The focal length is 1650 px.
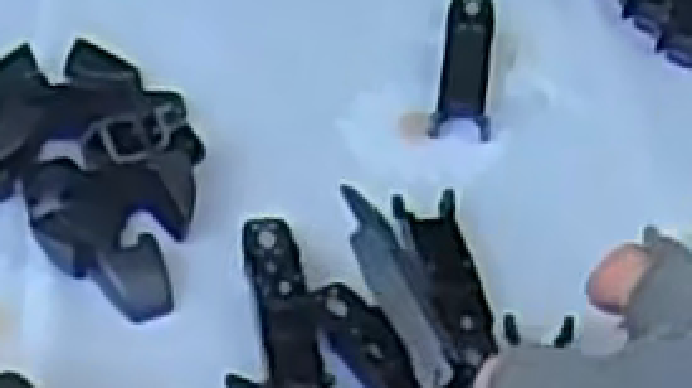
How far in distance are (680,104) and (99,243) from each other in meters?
0.19

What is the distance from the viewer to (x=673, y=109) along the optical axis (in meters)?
0.52

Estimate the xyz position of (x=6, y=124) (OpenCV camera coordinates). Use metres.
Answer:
(-0.098, -0.020, 0.479)

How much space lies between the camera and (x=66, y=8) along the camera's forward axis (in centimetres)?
54.0

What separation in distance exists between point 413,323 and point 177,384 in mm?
64

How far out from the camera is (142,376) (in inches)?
16.95

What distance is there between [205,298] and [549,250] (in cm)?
9.8

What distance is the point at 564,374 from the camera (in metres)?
0.38

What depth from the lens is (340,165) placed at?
49.4 cm

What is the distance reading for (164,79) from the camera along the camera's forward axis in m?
0.52

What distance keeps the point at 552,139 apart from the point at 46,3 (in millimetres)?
170

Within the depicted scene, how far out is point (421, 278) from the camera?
0.45m

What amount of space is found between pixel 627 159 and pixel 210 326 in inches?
5.65

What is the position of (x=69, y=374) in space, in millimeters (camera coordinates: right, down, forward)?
(-73, 47, 430)

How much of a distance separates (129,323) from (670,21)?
21.4 centimetres

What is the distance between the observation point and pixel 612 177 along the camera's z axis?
49.7 cm

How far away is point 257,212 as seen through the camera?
475mm

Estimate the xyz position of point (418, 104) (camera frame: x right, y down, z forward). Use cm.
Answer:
(2.3, -2.8, 51.8)
